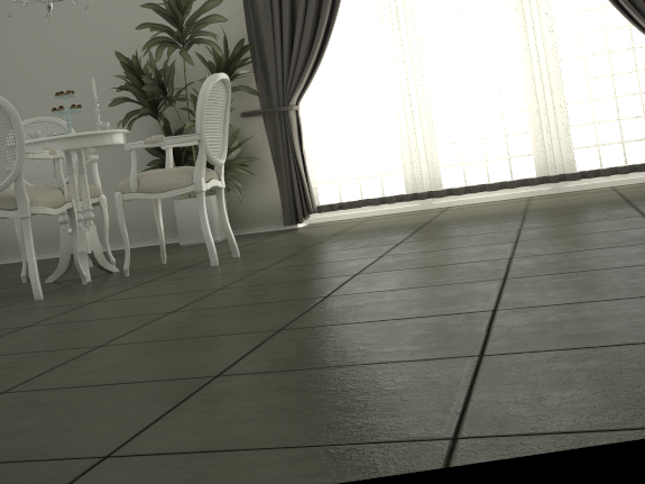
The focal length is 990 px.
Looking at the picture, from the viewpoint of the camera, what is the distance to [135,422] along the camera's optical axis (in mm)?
2021

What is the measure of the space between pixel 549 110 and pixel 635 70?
0.65 metres

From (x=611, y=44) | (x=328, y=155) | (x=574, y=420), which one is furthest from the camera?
(x=328, y=155)

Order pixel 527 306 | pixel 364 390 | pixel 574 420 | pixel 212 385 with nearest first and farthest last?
pixel 574 420 → pixel 364 390 → pixel 212 385 → pixel 527 306

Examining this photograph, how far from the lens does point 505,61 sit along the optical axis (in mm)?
7426

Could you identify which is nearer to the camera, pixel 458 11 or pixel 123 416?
pixel 123 416

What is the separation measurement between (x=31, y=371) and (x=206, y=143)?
2.76 metres

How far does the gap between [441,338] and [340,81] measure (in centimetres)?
539

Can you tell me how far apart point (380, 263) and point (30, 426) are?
2.50 m

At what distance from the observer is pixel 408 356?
234cm

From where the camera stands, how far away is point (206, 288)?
4361mm

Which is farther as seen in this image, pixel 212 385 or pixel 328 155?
pixel 328 155

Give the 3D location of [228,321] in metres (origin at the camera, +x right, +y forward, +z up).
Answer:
(-0.31, 3.26, -0.26)

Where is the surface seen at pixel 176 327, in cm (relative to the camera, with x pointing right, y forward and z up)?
(-48, 328, -28)

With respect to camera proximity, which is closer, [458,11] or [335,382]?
[335,382]

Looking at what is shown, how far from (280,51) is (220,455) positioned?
610cm

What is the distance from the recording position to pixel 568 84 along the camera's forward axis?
7276mm

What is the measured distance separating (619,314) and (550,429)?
960mm

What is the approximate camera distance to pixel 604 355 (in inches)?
82.9

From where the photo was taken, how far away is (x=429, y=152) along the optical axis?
755cm

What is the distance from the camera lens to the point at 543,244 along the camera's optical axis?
432 cm

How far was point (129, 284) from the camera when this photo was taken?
500cm

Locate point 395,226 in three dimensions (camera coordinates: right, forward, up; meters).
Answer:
(0.47, 6.59, 0.11)
